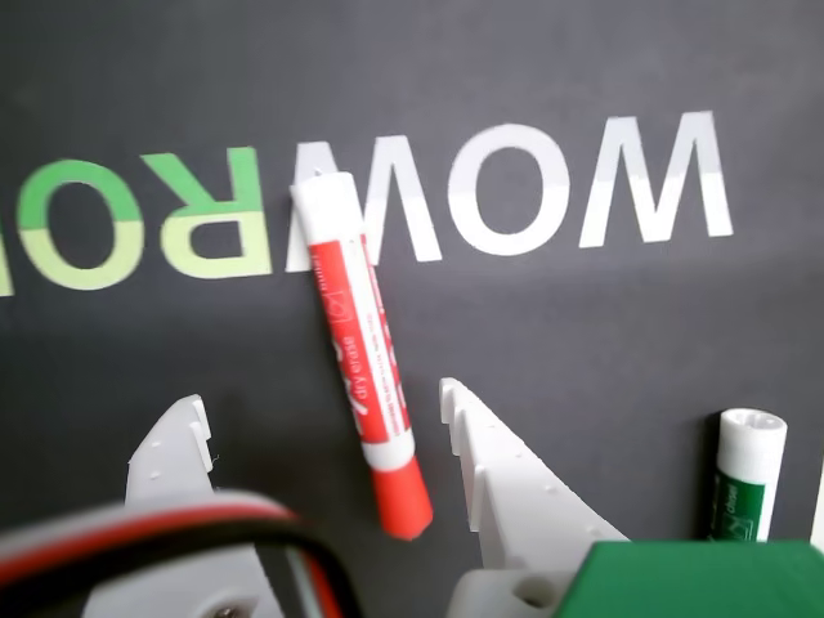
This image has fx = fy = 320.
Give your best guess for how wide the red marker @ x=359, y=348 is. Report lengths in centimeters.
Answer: 1.8 cm
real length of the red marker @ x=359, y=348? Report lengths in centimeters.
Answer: 12.6 cm
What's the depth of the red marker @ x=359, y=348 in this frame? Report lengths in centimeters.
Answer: 10.2 cm
